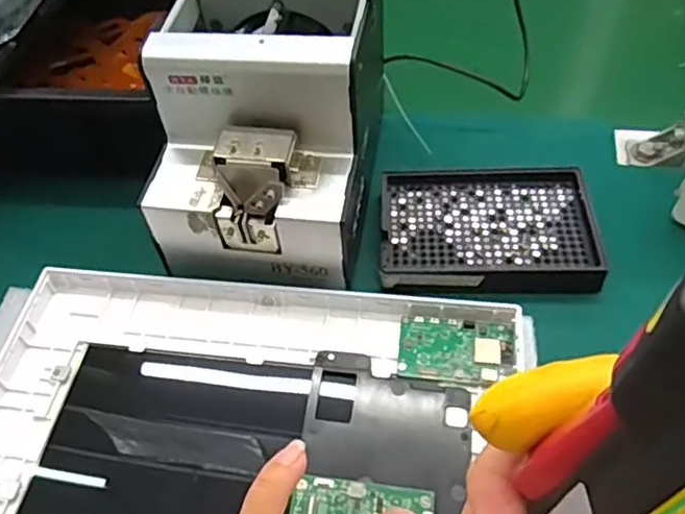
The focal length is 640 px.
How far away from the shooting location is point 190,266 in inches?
16.41

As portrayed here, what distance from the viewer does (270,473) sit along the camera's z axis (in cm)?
26.4

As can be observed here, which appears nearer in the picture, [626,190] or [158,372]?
[626,190]

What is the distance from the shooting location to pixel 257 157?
1.189 feet

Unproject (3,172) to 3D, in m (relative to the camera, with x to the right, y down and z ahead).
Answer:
(-0.378, -0.094, 0.688)

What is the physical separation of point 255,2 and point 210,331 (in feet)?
0.70

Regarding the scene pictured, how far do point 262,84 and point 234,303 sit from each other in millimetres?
139

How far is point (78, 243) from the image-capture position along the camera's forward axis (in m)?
0.77

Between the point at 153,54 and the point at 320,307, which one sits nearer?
the point at 153,54

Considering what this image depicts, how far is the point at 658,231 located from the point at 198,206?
1.106 ft

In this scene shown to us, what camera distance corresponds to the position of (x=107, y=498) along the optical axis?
4.425ft

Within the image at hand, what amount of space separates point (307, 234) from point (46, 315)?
18.9cm

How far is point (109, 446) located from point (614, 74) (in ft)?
3.60

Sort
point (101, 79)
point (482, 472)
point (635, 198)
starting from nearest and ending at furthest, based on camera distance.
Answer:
point (482, 472)
point (635, 198)
point (101, 79)

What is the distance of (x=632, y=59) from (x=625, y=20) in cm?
5.9

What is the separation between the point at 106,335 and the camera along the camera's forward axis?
401 millimetres

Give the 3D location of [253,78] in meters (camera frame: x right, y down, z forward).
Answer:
(-0.051, -0.102, 0.361)

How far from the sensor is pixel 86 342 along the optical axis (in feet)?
1.30

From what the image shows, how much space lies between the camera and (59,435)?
1182 millimetres

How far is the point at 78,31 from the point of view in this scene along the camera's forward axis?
2.076 feet

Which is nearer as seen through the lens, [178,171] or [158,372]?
[178,171]

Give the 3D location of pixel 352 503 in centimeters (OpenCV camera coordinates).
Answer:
(0.5, 12.1, 31.8)

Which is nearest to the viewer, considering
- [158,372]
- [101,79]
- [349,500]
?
[349,500]
